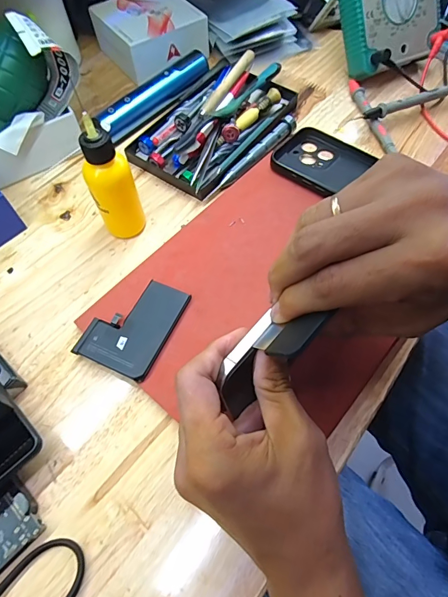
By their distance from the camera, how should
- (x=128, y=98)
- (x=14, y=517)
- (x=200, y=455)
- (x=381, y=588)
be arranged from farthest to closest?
(x=128, y=98) → (x=381, y=588) → (x=14, y=517) → (x=200, y=455)

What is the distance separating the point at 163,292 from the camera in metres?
0.297

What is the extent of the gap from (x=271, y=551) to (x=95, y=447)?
5.29 inches

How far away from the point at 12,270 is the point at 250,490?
275 mm

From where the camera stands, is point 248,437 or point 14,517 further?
point 14,517

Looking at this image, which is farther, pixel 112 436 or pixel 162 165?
pixel 162 165

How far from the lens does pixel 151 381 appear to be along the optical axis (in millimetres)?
268

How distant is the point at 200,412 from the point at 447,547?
0.376m

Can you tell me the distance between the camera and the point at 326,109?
42.4cm

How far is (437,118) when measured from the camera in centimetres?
41.0

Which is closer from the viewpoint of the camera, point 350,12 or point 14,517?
point 14,517

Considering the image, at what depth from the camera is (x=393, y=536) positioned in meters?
0.343

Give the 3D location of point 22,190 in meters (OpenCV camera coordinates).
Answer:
(-0.194, -0.104, 0.372)

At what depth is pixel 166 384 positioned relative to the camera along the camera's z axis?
0.872 feet

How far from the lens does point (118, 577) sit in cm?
21.7

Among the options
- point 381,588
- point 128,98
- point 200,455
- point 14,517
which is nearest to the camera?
point 200,455

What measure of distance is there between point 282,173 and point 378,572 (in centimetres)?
35.9

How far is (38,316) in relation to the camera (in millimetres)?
303

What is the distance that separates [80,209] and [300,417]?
11.13 inches

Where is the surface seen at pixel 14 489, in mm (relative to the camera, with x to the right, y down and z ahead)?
(-128, 118, 232)

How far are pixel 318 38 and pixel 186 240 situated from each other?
36.6 cm

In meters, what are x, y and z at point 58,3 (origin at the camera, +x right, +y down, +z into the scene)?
(-0.180, -0.322, 0.426)

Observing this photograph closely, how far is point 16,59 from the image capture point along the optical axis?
0.346 m
